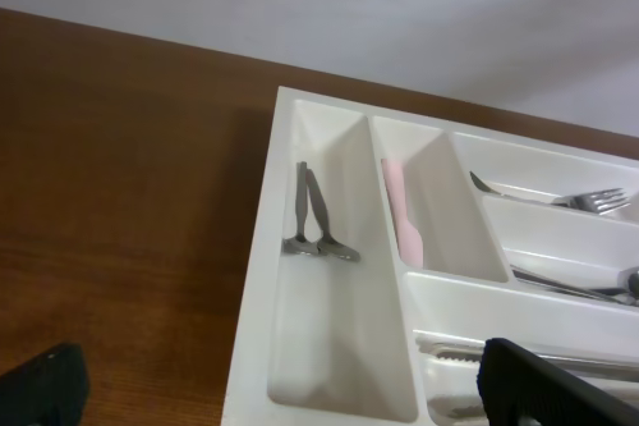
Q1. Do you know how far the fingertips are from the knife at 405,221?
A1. 291 mm

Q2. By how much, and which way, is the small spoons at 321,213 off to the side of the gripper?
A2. 30 mm to the right

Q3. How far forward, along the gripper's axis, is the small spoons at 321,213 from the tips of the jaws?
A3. 255 mm

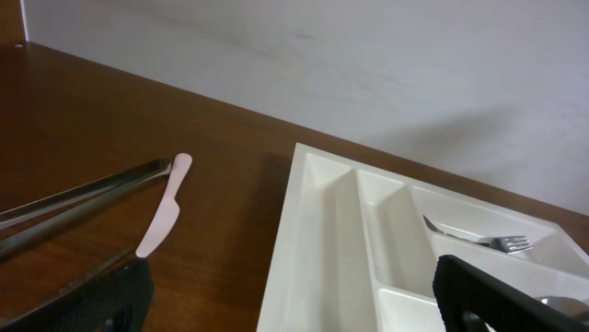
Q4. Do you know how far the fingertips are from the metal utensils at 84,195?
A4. 307 mm

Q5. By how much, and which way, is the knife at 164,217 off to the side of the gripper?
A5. 139 mm to the left

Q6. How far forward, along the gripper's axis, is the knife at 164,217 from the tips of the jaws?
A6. 189 mm

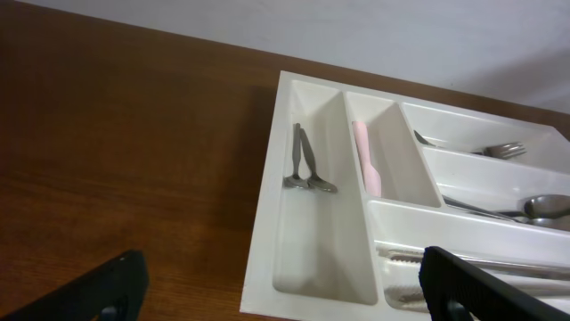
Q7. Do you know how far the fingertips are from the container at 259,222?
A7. 124 mm

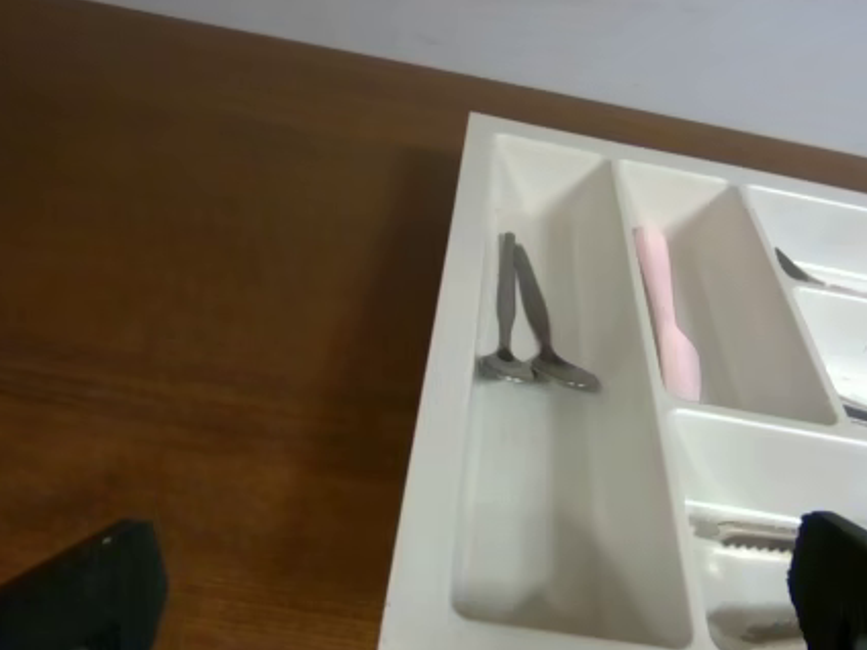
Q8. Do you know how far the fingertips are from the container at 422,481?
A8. 120 mm

